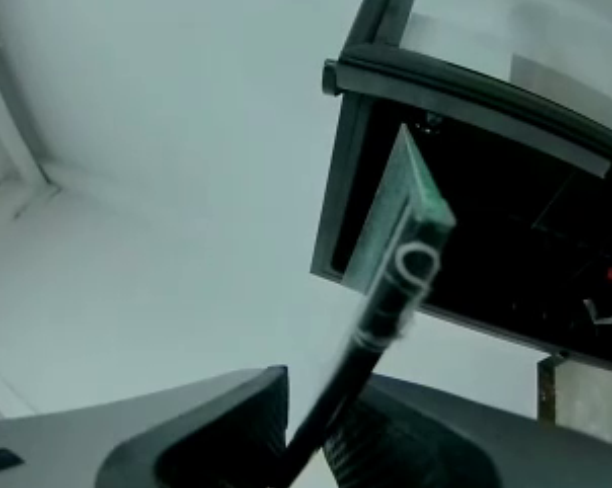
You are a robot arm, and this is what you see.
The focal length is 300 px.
Q: Find the real distance, not the image one, between the spot at pixel <39, 94> and the fridge @ <572, 225>. Reply in plain English.
A: The segment joining the spot at pixel <39, 94> and the fridge @ <572, 225> has a length of 197 cm.
Q: which one closer to camera, the spot at pixel <238, 69> or the fridge @ <572, 225>? Reply in plain English.
A: Of the spot at pixel <238, 69> and the fridge @ <572, 225>, the camera is closer to the fridge @ <572, 225>.
Q: What is the depth value of the spot at pixel <39, 94>? Reply in plain English.
A: Measured from the camera, the spot at pixel <39, 94> is 102 cm away.
Q: how much deeper in the frame is the spot at pixel <430, 351> than the spot at pixel <554, 144>
Reply in plain English.
A: The offset in depth of the spot at pixel <430, 351> relative to the spot at pixel <554, 144> is 88 cm.
Q: the depth at the spot at pixel <29, 260>? Reply in plain English.
A: The spot at pixel <29, 260> lies at roughly 115 cm from the camera.
Q: Quick one: depth of the spot at pixel <78, 120>? Reply in plain English.
A: Along the camera's viewing axis, the spot at pixel <78, 120> is 105 cm out.
